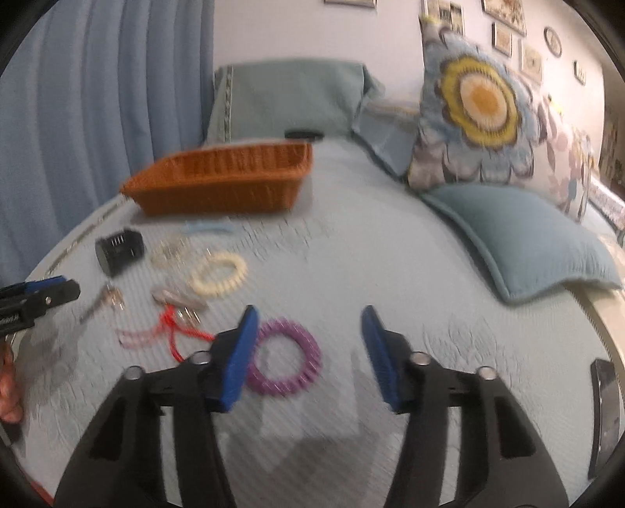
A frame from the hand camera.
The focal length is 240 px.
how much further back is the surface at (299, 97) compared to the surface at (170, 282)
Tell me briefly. Around 80.5 cm, I think.
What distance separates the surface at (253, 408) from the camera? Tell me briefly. 11.9 cm, roughly.
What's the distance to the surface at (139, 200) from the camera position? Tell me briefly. Estimated at 27.9 cm.
